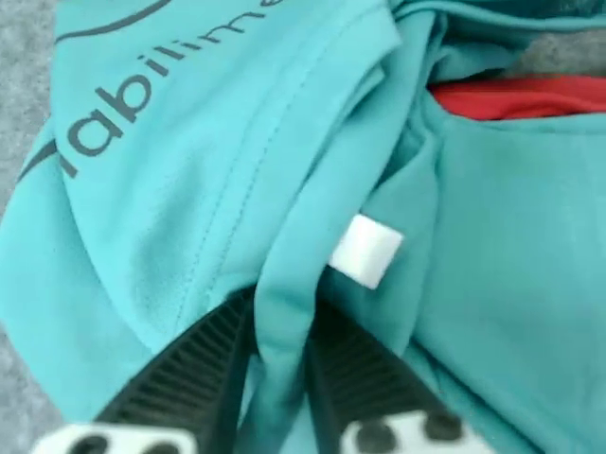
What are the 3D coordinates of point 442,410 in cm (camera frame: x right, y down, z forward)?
(2.8, 3.5, 8.2)

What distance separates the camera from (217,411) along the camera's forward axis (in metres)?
0.085

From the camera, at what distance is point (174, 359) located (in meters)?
0.097

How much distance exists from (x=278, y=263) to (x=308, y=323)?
0.057ft

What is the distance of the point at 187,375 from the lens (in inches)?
3.66

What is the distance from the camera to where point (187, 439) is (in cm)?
7.3

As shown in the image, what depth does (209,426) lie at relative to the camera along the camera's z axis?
0.266 feet

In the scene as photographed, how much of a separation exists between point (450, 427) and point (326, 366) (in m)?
0.030

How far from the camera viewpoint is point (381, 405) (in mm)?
85

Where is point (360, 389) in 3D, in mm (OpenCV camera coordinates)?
(14, 34, 90)

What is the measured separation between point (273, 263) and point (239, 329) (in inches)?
0.75

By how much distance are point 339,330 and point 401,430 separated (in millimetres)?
39

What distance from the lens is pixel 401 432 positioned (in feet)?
0.244

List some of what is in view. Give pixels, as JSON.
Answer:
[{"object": "small white label", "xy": [366, 250]}, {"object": "teal knit shirt", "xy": [190, 189]}]

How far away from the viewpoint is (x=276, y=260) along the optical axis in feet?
0.361

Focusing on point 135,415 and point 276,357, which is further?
point 276,357
